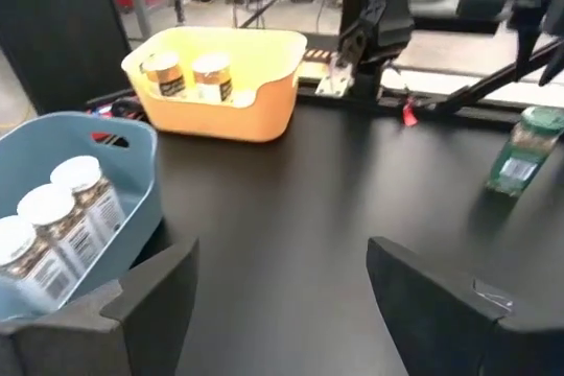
Based on this photo, does the end effector appear right of the white-lidded spice jar at [17, 255]?
Yes.

Name the horizontal side of the green-lidded jar at [544, 123], as seen in the picture, where the gripper is.
Left.

Which vertical direction in the image takes the gripper away from the white-lidded spice jar at [17, 255], down or up?
Up.

Hey, in this wrist-cam shot, is the green-lidded jar at [544, 123] down or up from the white-lidded spice jar at [17, 255]?
Up.

